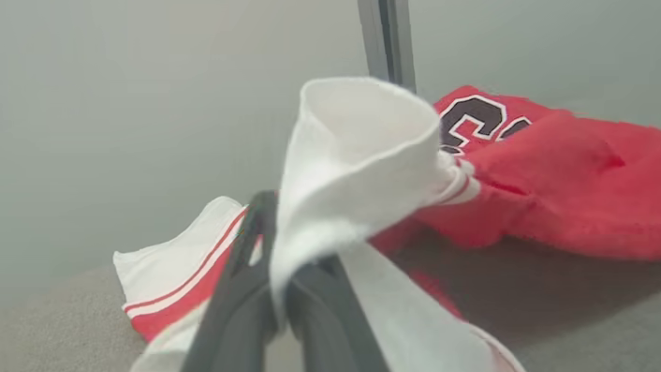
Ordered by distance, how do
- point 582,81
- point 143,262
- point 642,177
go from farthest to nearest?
point 582,81, point 143,262, point 642,177

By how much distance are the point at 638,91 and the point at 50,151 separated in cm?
65.7

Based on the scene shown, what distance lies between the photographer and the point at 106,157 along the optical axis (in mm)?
591

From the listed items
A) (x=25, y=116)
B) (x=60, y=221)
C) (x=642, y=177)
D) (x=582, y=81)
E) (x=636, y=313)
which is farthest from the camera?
(x=582, y=81)

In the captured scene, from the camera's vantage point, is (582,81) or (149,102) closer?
(149,102)

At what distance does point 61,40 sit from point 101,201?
22.3 centimetres

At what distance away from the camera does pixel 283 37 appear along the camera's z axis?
0.590m

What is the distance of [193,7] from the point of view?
0.539m

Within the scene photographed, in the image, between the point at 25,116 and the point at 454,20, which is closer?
the point at 25,116

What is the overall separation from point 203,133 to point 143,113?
8.2cm

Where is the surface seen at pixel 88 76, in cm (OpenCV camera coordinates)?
(-29.8, -13.5, 53.7)

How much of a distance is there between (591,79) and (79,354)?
2.610ft

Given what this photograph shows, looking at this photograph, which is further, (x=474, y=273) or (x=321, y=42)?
(x=321, y=42)

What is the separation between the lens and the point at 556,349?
0.223m

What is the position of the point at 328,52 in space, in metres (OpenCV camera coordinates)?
(-0.003, -0.181, 0.617)

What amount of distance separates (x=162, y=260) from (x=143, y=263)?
1.7 cm

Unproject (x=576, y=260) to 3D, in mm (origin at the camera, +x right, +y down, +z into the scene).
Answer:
(136, 41, 265)

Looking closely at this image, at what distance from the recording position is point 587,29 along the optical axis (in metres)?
0.713

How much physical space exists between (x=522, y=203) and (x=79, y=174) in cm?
56.6

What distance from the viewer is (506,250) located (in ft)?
0.927

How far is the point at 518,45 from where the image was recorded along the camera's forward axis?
698 mm

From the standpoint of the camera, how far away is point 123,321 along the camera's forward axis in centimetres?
29.8

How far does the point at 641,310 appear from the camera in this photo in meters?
0.232
